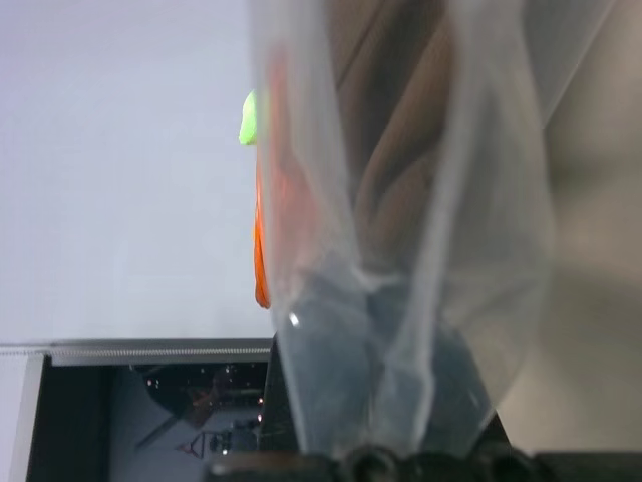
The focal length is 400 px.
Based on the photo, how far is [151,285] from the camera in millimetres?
757

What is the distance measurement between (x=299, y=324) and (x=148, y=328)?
73.7 centimetres

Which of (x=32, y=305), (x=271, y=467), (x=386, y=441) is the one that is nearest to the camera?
(x=271, y=467)

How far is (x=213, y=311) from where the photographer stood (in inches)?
30.28

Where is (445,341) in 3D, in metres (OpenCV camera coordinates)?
(0.033, 0.026, 0.100)

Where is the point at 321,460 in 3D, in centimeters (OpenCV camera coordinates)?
(0.1, 3.3, 5.8)

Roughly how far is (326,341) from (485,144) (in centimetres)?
11.5

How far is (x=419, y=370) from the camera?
91mm

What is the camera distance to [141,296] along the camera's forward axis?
755mm

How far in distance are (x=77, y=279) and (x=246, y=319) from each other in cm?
32.5

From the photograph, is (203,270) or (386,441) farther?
(203,270)

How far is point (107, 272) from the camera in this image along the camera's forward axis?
748 millimetres

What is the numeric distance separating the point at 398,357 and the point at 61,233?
0.817 metres

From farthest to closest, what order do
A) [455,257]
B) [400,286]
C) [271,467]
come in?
[455,257], [400,286], [271,467]

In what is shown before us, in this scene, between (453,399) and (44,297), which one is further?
(44,297)

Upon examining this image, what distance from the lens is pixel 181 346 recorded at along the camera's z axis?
2.510 ft

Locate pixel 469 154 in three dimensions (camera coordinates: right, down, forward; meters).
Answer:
(0.063, -0.036, 0.164)

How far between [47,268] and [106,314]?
139 millimetres

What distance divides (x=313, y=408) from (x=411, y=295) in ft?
0.155

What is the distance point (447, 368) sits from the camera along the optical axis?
9.1cm

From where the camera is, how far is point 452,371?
0.091 metres

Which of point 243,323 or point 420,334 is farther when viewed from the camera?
point 243,323

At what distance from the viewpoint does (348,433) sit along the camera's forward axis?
86 mm
